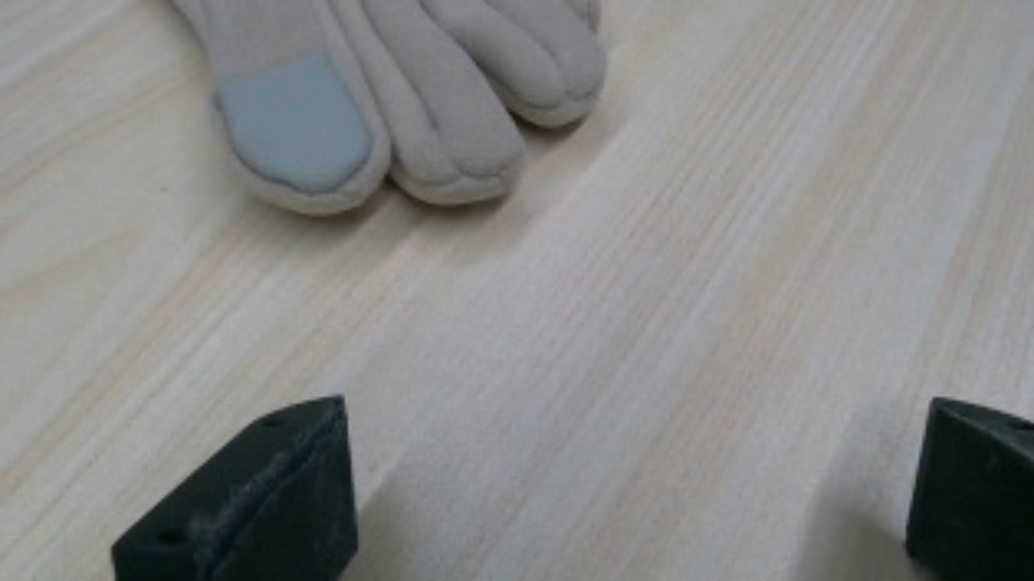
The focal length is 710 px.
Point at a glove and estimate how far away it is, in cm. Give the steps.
Pixel: (366, 86)
Endpoints: (215, 106), (589, 106)
Apparent span = 589 - 215 = 374 px
True span ≈ 6.6 cm
Distance from the camera = focal length × true span / apparent span = 710 × 6.6 / 374 = 12.5 cm
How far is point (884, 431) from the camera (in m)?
0.111
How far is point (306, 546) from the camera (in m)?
0.076
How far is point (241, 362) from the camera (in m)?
0.116
